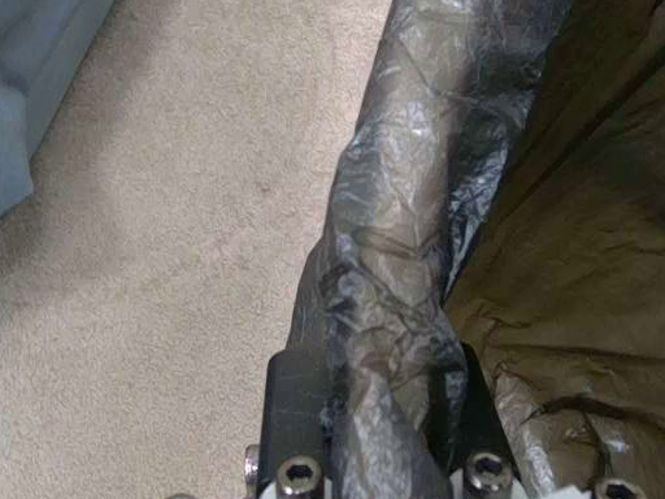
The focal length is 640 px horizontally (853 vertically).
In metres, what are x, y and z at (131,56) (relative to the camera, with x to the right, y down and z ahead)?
(-0.230, -0.165, 0.722)

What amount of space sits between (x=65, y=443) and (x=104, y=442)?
33 mm

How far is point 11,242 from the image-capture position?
0.604m

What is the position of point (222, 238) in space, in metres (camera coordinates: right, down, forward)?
(-0.108, -0.008, 0.615)

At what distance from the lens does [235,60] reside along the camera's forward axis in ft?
2.384

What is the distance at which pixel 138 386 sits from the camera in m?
0.541

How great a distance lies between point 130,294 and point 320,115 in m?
0.250

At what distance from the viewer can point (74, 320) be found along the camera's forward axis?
1.864 feet

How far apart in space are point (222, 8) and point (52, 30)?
0.259 meters

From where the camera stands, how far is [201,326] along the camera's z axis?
571mm

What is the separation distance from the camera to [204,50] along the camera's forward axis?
73.1cm

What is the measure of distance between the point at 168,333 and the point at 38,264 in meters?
0.142

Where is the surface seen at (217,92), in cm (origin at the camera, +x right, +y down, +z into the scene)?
(-12.8, -12.9, 70.2)

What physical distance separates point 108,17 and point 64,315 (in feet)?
1.014

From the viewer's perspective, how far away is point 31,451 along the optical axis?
0.510m

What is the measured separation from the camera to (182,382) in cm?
54.4

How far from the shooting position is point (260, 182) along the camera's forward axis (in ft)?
2.124

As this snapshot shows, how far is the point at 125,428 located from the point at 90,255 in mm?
145
